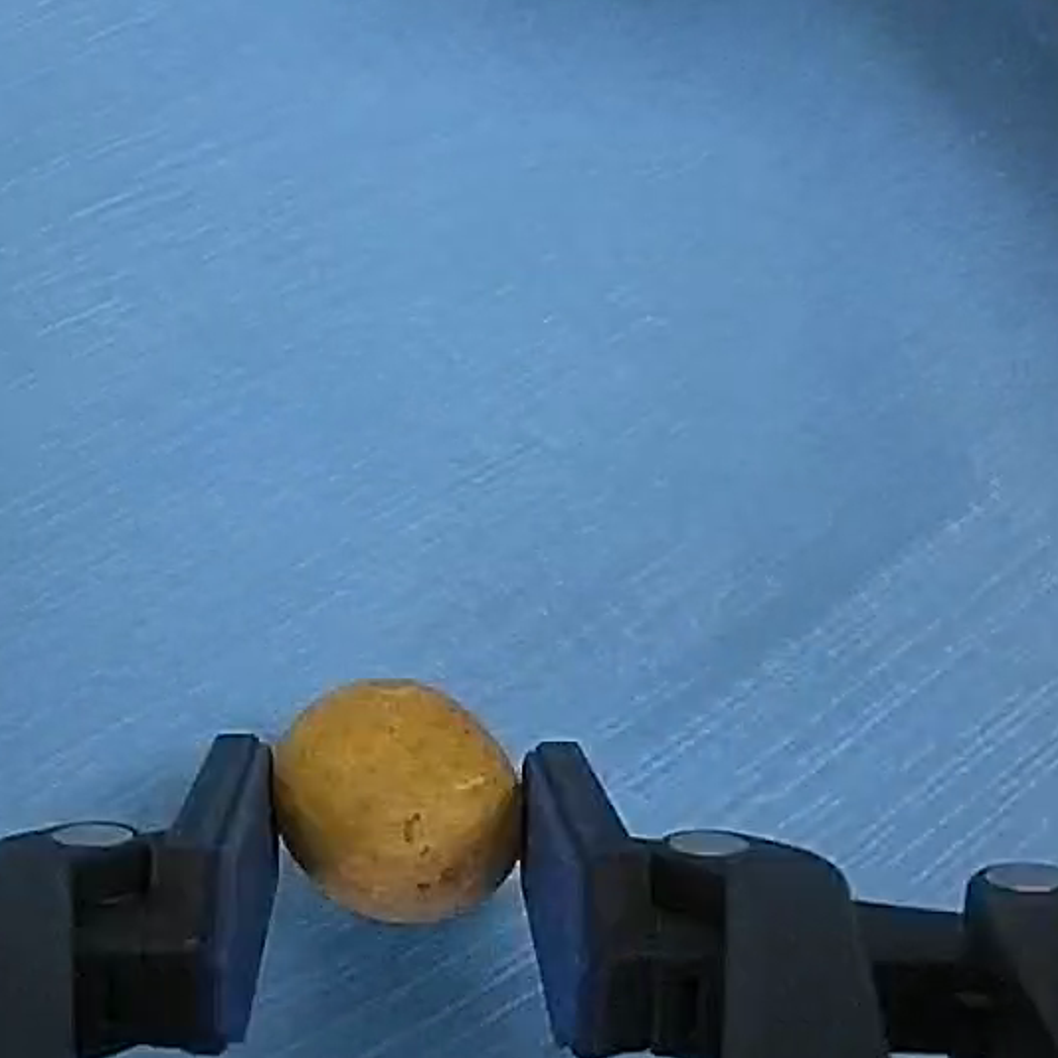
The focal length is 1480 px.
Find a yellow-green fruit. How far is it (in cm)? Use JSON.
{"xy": [400, 813], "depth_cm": 14.0}
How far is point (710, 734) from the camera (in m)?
0.181
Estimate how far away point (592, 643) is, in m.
0.188
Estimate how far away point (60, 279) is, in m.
0.219
